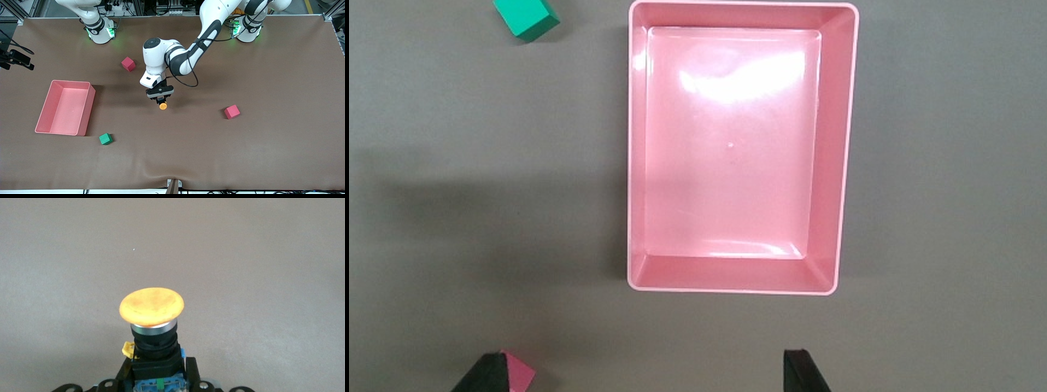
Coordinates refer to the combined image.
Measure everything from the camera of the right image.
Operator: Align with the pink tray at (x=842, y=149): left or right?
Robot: right
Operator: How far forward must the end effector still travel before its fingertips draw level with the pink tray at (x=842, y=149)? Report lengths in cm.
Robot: 35.3 cm
